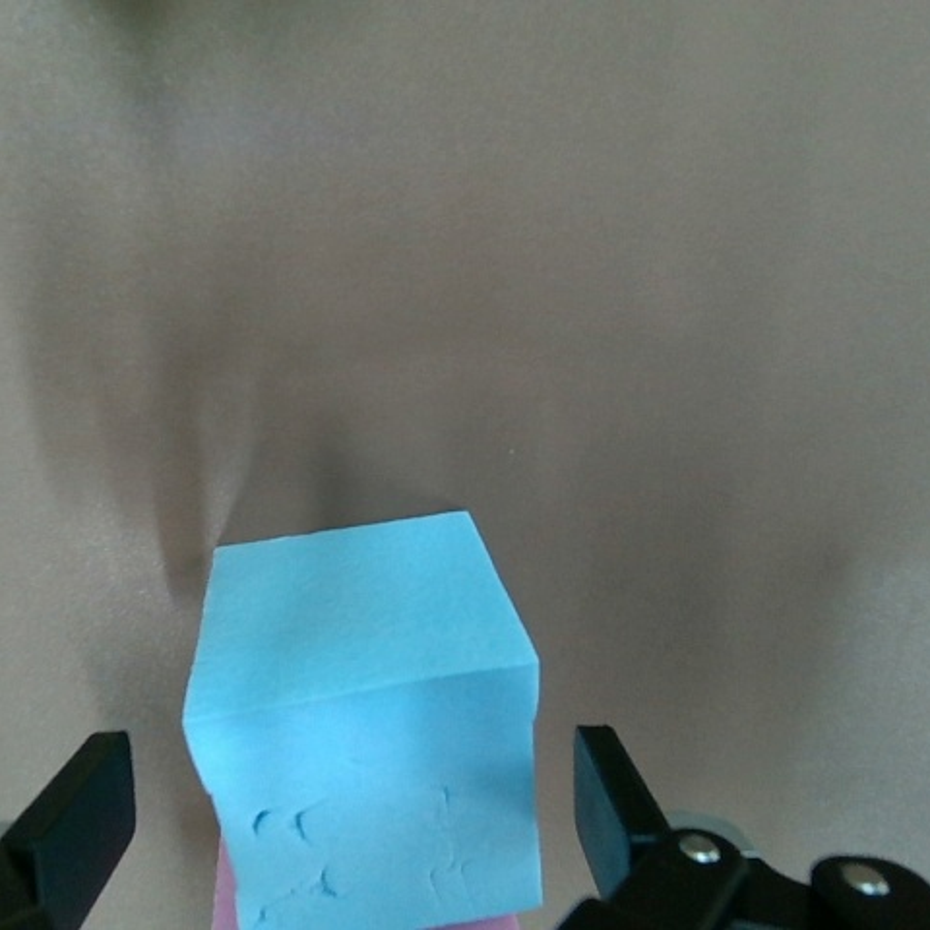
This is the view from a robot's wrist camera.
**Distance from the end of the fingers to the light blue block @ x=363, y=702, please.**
approx 5.2 centimeters

